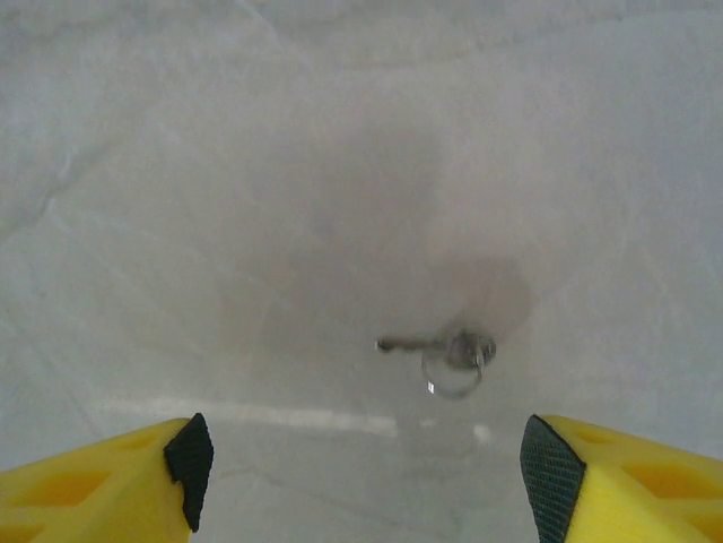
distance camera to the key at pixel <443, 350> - 11.8 cm
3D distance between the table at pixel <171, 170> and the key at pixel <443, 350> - 8.3 cm
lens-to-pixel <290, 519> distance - 13.1 cm
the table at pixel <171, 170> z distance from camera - 11.0 cm
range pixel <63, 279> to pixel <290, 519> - 9.3 cm
